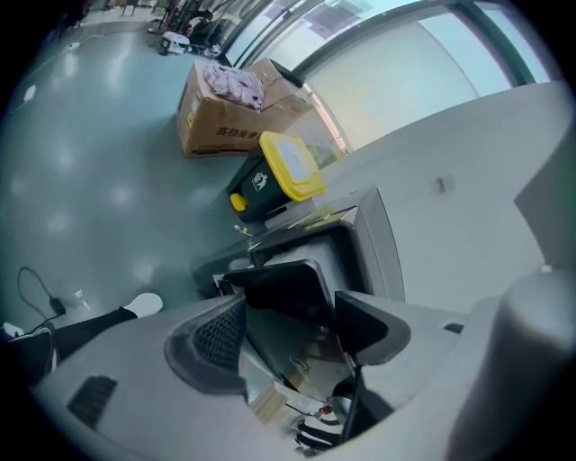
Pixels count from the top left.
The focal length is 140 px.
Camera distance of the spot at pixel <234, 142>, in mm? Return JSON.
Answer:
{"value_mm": 850}
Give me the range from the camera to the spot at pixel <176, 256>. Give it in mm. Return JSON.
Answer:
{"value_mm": 603}
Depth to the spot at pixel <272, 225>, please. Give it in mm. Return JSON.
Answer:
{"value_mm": 1045}
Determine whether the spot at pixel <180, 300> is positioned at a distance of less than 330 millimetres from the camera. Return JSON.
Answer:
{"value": false}
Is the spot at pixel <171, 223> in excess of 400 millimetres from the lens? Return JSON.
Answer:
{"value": true}
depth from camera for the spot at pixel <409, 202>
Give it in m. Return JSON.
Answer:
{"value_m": 0.639}
